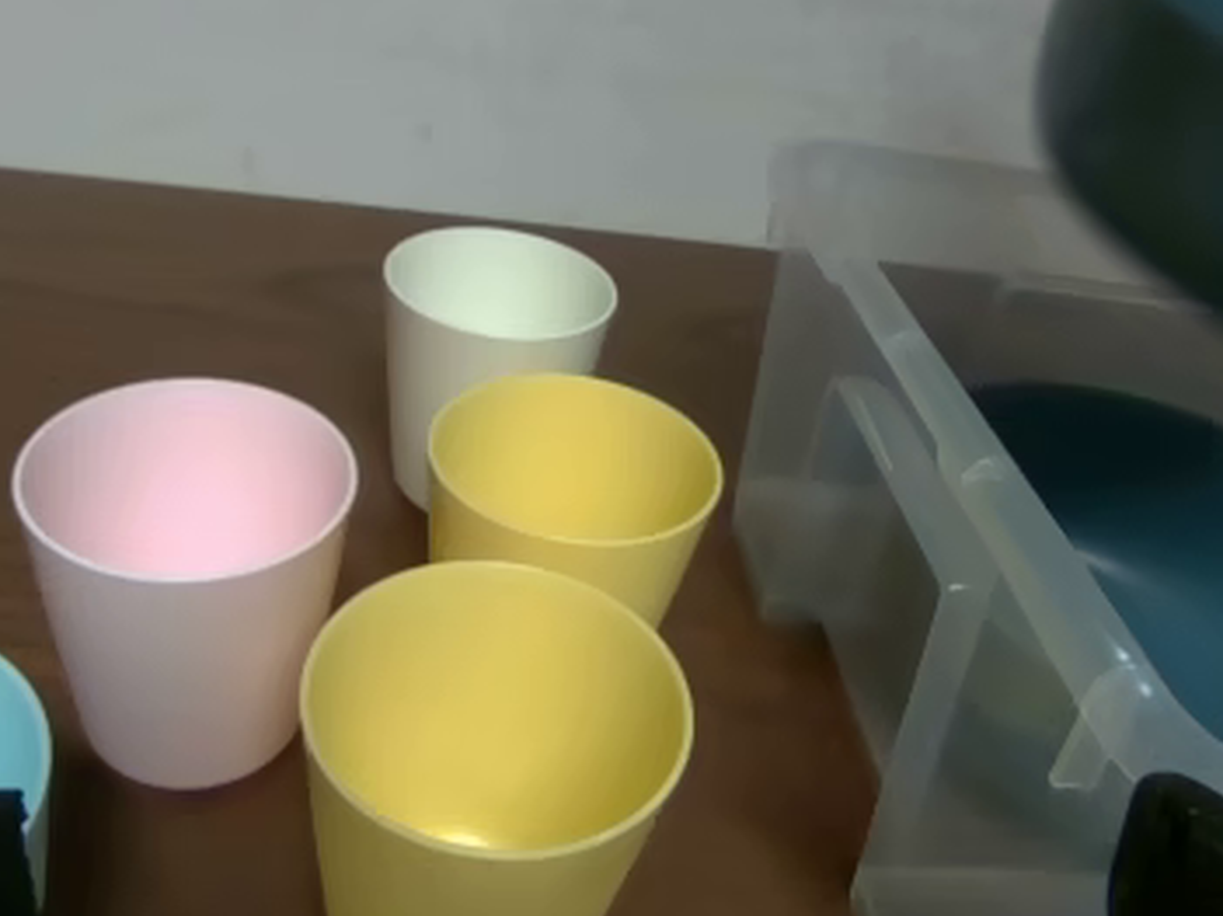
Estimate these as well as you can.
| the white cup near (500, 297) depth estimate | 39.0 cm |
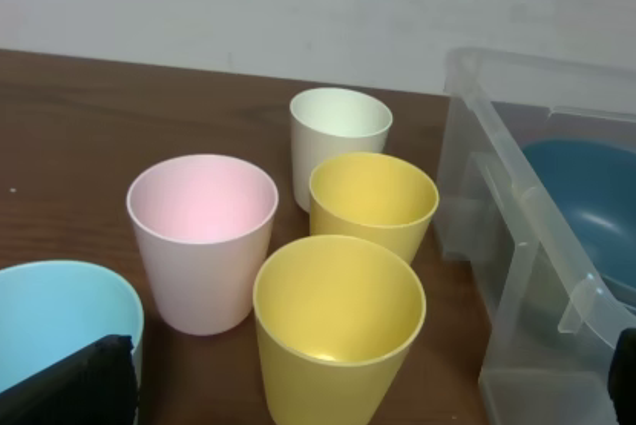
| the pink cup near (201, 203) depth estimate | 29.5 cm |
